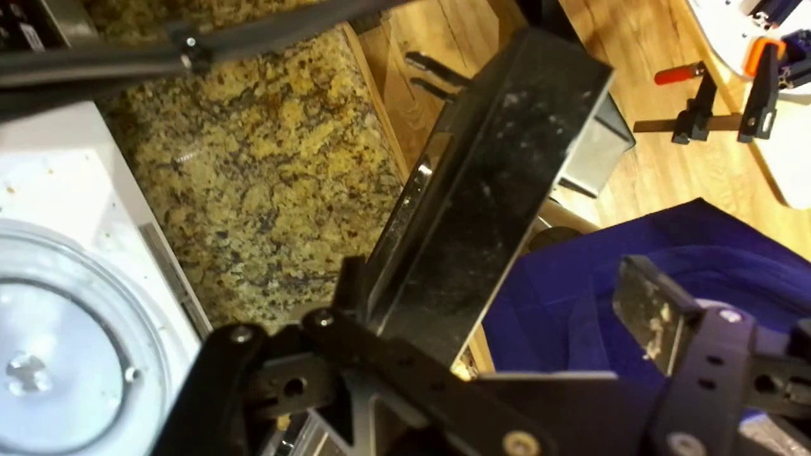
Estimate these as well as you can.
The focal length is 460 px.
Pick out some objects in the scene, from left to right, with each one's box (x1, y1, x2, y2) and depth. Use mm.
1. glass turntable plate: [0, 220, 171, 455]; 410 mm
2. white table: [677, 0, 811, 209]; 532 mm

